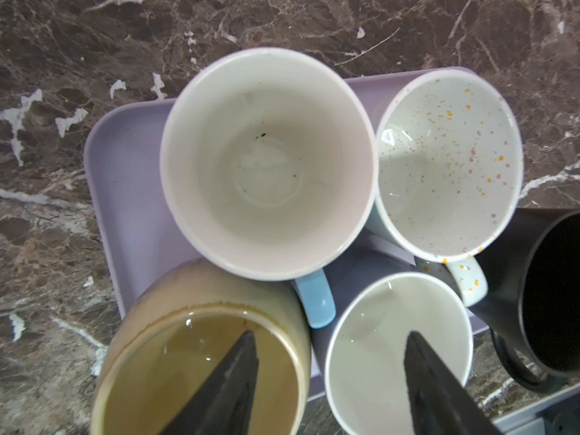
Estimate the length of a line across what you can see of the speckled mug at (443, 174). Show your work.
Actual span: about 9.0 cm
Endpoints: (416, 256), (477, 76)
Apparent span = sqrt((477 - 416)^2 + (256 - 76)^2) = 190 px
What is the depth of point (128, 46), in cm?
18.1
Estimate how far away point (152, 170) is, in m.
0.184
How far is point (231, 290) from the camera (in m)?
0.129
